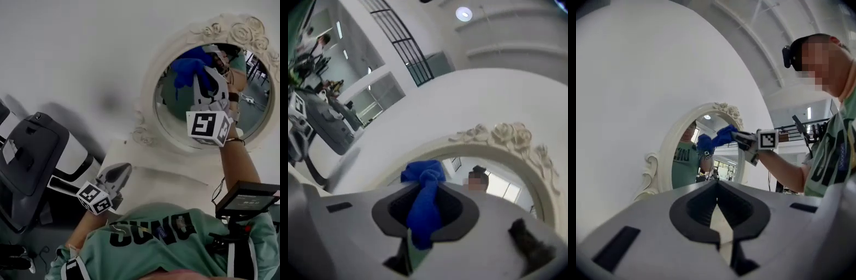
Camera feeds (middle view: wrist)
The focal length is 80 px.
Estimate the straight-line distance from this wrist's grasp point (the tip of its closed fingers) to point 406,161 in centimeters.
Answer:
16.8

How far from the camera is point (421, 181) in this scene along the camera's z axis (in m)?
0.096

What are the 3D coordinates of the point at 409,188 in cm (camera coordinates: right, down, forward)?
(-1.9, 5.2, 7.9)

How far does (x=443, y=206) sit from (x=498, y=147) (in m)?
0.186

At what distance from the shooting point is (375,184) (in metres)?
0.240

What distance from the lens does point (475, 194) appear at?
6.2cm

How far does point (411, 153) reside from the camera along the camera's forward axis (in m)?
0.279

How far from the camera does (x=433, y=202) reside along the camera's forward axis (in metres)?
0.077

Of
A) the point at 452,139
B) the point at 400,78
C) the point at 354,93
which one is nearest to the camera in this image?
the point at 452,139

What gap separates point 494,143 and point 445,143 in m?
0.134

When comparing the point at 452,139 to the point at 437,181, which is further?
the point at 452,139

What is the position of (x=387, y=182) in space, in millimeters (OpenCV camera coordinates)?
(-140, 146, 255)

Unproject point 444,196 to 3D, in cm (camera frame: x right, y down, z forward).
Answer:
(1.7, 6.0, 7.6)

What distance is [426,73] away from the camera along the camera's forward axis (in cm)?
248.7

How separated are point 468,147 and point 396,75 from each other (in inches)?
101.62

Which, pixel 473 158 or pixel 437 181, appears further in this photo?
pixel 473 158

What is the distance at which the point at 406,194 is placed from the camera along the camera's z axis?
0.071m

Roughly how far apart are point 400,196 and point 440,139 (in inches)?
8.73

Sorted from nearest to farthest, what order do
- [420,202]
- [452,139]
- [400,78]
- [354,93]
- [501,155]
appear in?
1. [420,202]
2. [501,155]
3. [452,139]
4. [354,93]
5. [400,78]

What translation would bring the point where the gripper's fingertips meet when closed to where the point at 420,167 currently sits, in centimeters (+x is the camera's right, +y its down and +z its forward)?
(-0.1, -1.5, 0.0)

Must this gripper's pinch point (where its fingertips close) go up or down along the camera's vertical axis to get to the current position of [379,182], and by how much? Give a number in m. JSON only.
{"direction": "down", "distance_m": 0.094}

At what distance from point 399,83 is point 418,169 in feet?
8.380

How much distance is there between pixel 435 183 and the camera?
0.300 ft

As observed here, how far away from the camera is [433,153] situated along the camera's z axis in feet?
0.837

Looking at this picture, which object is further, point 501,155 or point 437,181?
point 501,155

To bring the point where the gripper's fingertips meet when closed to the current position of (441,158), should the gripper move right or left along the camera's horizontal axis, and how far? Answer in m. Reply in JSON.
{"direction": "right", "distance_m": 0.050}

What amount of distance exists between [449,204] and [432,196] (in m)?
0.021
